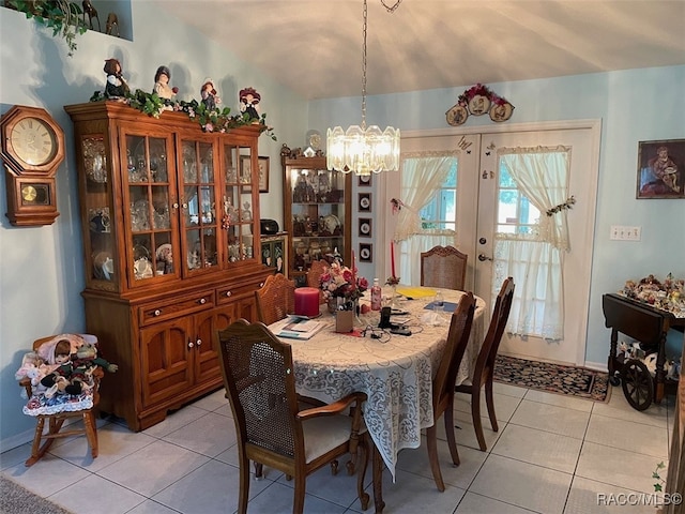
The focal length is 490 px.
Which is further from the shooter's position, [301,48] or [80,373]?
[301,48]

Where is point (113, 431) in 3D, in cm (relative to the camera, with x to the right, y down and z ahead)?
(-143, 109, 306)

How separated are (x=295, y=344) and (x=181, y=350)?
128cm

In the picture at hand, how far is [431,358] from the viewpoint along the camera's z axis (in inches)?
93.0

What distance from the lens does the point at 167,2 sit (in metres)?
3.39

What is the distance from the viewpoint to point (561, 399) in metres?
3.48

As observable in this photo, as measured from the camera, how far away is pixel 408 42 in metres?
3.72

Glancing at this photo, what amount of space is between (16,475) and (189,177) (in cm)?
201

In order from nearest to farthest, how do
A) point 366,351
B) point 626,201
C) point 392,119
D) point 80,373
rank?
point 366,351, point 80,373, point 626,201, point 392,119

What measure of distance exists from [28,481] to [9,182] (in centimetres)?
160

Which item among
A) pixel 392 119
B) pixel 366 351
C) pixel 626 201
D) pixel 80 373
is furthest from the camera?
pixel 392 119

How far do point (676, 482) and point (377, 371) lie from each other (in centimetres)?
115

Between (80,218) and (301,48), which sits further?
(301,48)

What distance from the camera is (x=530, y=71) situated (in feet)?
12.5

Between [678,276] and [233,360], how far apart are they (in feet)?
10.9

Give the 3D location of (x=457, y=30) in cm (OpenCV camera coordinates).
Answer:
(81, -160, 345)

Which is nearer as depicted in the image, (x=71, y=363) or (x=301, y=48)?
(x=71, y=363)

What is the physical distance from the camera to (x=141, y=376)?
3.02m

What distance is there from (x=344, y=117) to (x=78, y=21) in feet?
8.23

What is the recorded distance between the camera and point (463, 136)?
4.29 m

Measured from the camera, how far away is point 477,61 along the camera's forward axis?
12.6 feet

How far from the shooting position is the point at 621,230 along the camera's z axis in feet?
12.3

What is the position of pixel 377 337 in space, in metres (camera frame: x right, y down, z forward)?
(0.17, 0.40, 2.43)
